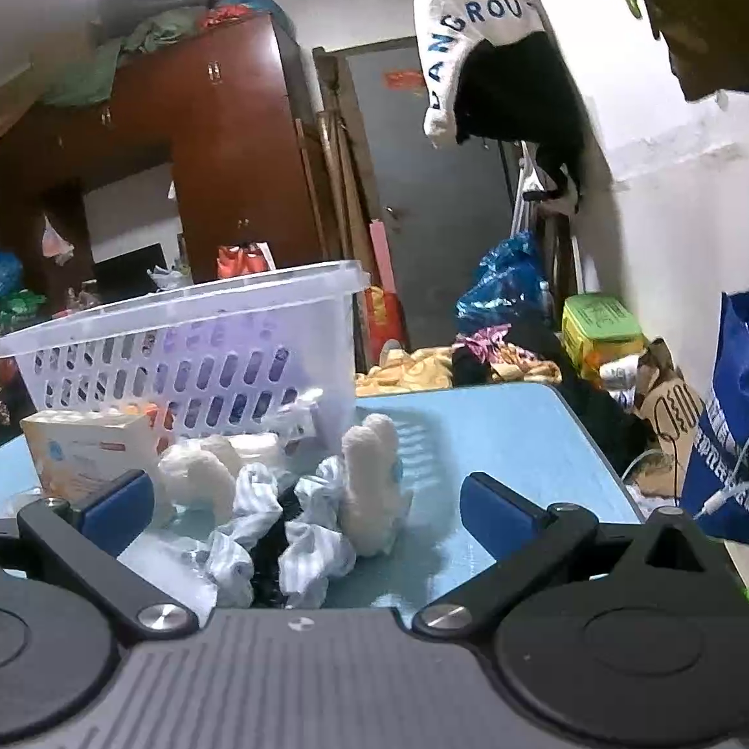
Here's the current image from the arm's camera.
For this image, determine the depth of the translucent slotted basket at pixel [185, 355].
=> 30.2 cm
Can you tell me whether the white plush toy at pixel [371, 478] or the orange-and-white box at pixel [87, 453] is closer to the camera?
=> the white plush toy
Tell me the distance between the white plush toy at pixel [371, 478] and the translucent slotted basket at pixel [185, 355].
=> 15.1 cm
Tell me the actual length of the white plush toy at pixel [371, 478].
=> 6.7 cm
